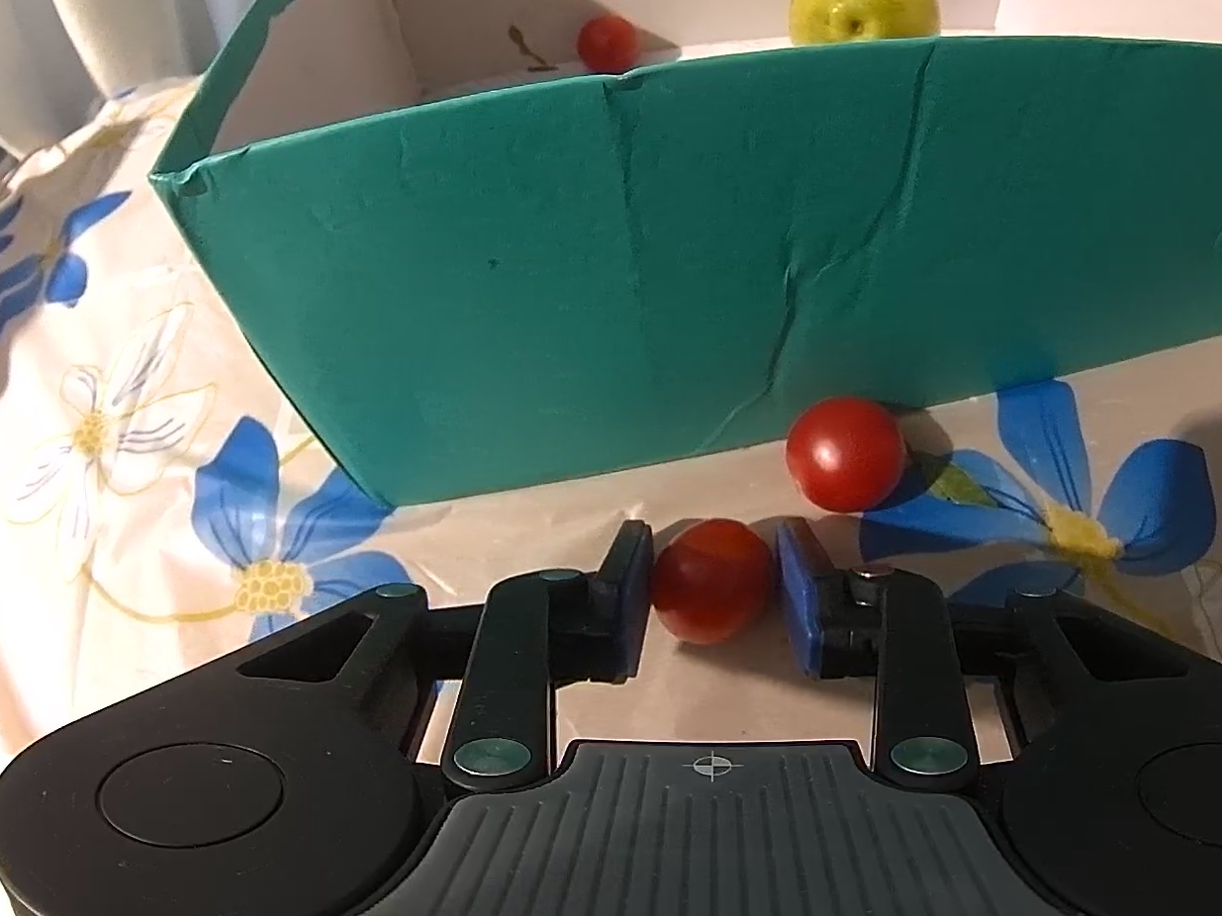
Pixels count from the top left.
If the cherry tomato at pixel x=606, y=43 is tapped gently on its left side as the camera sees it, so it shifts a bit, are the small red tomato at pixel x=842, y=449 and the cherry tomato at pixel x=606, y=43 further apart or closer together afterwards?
closer together
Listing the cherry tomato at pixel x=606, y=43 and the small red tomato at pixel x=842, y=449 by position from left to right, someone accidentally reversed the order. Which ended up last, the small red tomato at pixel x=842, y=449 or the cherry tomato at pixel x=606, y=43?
the cherry tomato
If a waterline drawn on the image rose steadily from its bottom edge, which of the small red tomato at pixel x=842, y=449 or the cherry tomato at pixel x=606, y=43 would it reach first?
the small red tomato
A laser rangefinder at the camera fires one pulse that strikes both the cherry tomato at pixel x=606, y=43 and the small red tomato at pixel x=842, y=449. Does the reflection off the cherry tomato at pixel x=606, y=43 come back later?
yes
